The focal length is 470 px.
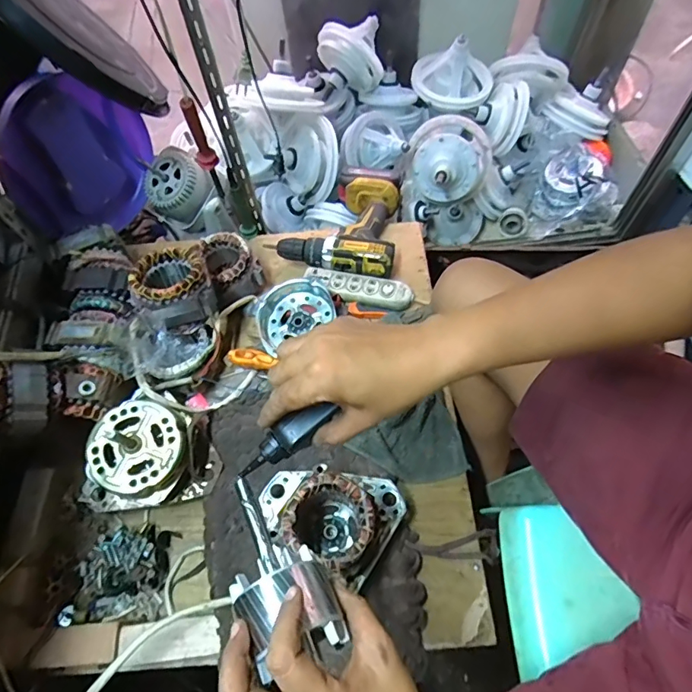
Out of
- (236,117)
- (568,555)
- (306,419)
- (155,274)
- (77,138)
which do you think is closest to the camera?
(306,419)

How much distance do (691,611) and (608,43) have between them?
3.969ft

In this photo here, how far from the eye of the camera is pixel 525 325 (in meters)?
0.329

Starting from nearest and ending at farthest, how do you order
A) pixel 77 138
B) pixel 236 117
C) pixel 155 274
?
1. pixel 155 274
2. pixel 77 138
3. pixel 236 117

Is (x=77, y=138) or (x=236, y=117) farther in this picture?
(x=236, y=117)

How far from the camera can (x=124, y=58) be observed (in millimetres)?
742

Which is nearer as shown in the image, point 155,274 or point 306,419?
point 306,419

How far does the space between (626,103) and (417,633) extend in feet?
6.106

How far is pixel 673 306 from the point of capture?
31.7cm

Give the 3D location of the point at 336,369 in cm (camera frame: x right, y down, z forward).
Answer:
(-0.6, 1.6, 31.2)

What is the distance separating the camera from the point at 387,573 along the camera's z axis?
0.560 m

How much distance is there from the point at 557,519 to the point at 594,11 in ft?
3.568

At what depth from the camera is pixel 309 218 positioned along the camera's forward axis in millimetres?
965

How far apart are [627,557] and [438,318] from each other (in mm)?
328

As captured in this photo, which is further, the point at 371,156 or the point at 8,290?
the point at 371,156

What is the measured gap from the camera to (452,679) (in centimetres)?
80.3

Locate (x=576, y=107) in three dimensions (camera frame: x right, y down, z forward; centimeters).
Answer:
(47.4, -49.0, 96.6)

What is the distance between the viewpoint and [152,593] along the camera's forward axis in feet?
1.902

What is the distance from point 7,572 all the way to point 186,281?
0.408 meters

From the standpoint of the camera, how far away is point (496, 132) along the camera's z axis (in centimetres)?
96.8

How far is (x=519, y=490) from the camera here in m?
0.638

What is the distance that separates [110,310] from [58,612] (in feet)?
1.279

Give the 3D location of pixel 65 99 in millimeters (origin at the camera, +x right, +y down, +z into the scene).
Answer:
(-446, -393, 748)
